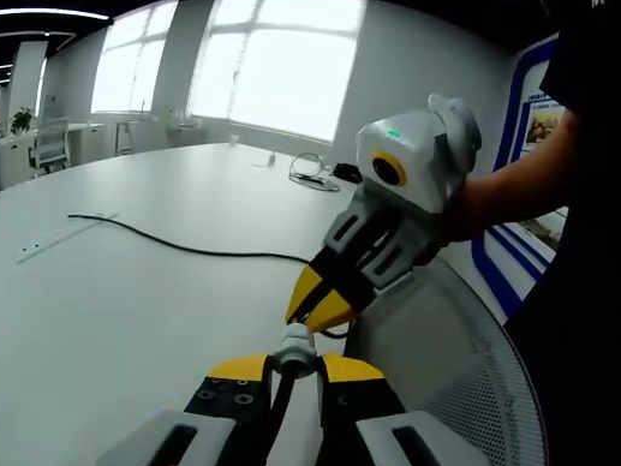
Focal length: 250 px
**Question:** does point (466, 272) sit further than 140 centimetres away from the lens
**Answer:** Yes.

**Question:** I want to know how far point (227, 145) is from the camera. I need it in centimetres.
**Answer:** About 186.1 centimetres from the camera.

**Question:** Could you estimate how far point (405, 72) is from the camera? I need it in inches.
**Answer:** About 74.4 inches from the camera.

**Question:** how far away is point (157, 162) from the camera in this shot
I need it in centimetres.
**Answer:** It's about 101.2 centimetres away.

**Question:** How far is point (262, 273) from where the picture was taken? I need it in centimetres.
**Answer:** That's 45.9 centimetres.

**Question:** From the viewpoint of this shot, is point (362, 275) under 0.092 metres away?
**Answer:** No.

